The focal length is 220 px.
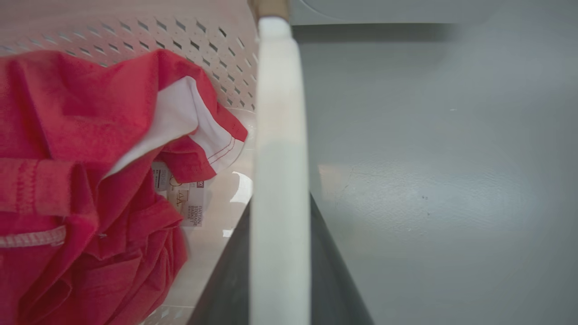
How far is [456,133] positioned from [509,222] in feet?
0.279

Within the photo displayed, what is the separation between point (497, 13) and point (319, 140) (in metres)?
0.191

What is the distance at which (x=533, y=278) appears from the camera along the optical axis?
170 millimetres

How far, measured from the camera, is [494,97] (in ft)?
0.597

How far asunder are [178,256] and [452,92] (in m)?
0.276

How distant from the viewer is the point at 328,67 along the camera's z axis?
0.711ft

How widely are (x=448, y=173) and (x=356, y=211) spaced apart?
0.084 m

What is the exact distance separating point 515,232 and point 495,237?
16mm

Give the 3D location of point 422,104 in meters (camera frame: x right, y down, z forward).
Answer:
(0.118, -0.068, 0.196)

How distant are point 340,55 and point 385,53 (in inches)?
1.65

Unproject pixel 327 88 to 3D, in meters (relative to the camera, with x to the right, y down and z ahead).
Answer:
(0.037, -0.089, 0.216)

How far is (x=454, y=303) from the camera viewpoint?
0.593 ft

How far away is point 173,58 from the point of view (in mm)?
144

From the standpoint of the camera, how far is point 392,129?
0.658 ft

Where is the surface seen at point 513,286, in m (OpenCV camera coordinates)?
(0.184, 0.088, 0.173)

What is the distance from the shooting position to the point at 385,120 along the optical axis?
0.665ft

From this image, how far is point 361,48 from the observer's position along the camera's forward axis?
21.0 cm

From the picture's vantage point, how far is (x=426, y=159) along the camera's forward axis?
0.632ft
